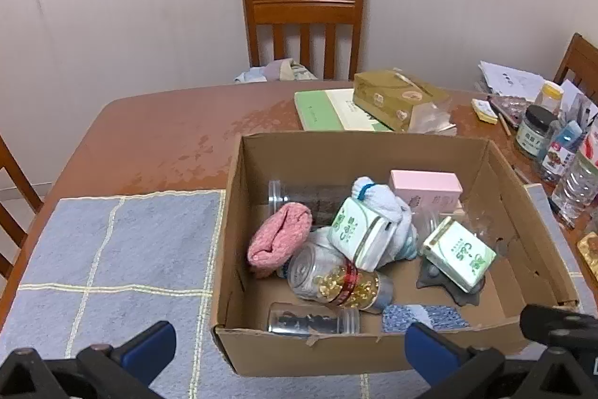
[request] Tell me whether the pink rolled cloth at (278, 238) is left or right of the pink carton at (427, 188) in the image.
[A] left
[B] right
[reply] A
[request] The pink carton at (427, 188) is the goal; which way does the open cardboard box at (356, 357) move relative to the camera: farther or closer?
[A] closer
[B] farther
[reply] B
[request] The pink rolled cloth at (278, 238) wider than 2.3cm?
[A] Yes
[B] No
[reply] A
